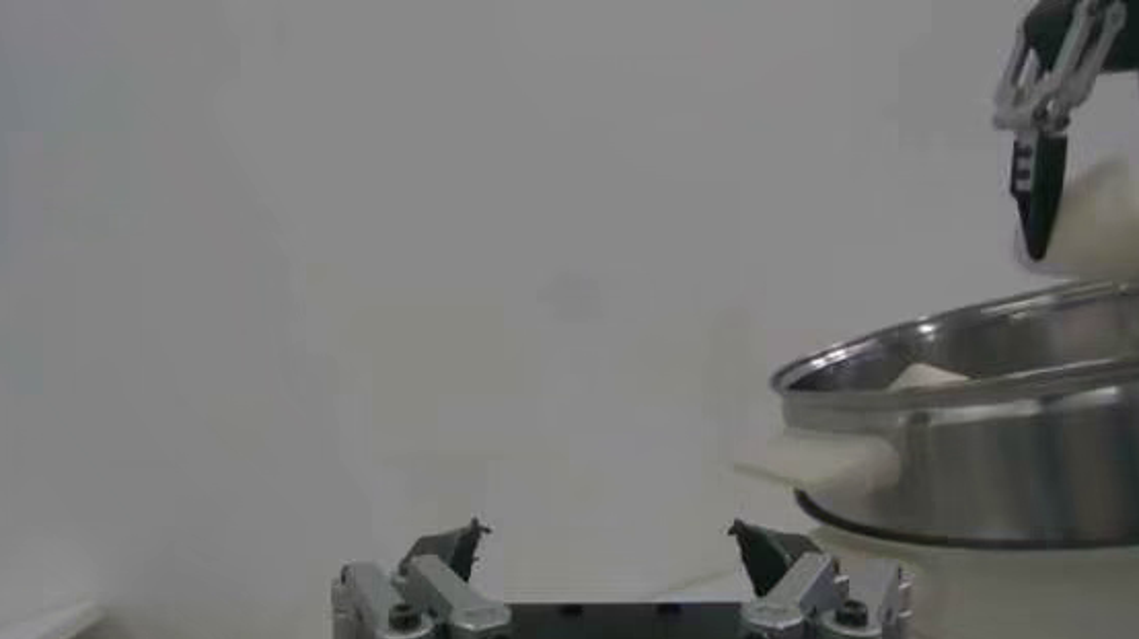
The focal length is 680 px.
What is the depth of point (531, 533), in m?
0.707
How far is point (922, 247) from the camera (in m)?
0.706
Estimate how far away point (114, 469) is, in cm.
66.9
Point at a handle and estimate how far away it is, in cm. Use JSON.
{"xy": [837, 465], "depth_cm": 30.7}
